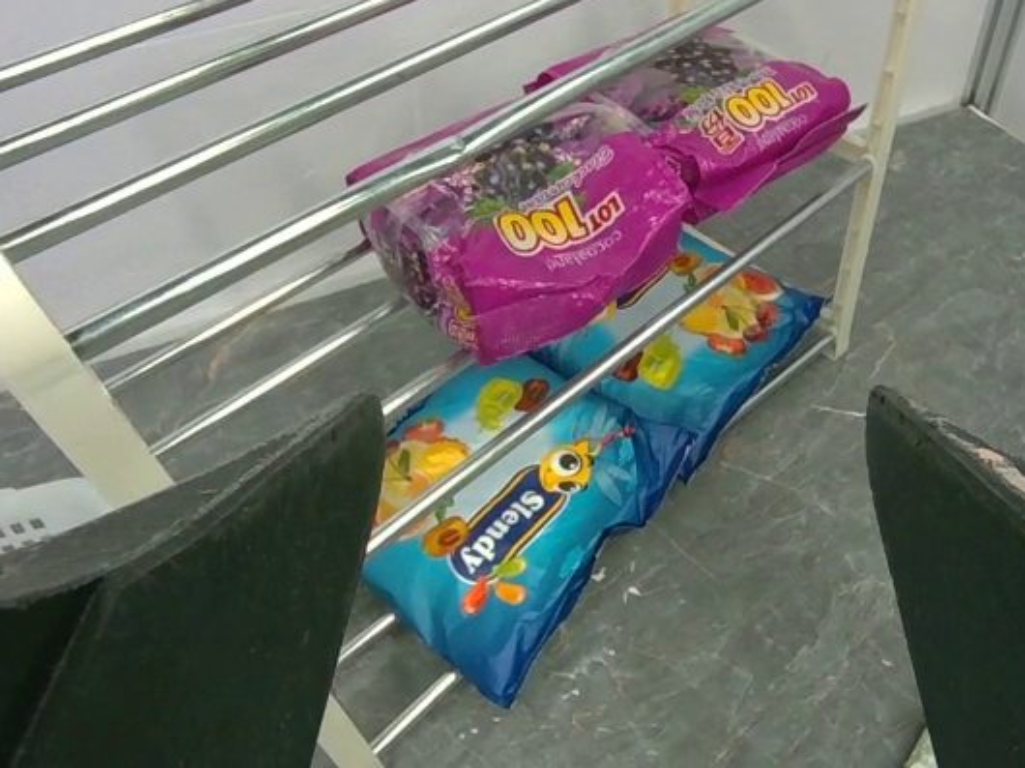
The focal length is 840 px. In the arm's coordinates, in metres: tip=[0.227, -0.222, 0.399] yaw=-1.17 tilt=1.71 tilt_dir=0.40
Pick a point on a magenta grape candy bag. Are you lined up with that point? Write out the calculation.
Magenta grape candy bag: at (747, 111)
Where the gripper would land if it went straight down: below the picture
Gap right in the picture ≈ 0.067 m
Gap up in the picture ≈ 0.329 m
Picture right, in the arm's axes = (cos(yaw), sin(yaw)) = (cos(-1.17), sin(-1.17)) = (0.390, -0.921)
Picture up, in the arm's axes = (-sin(yaw), cos(yaw)) = (0.921, 0.390)
Move = gap right × picture right + gap up × picture up = 0.067 × (0.390, -0.921) + 0.329 × (0.921, 0.390) = (0.329, 0.067) m
New position = tip + move = (0.227, -0.222) + (0.329, 0.067) = (0.556, -0.155) m
Length of the move = √(0.329² + 0.067²) = 0.336 m
Lined up (within 0.02 m)? 0.336 ≥ 0.02, so no
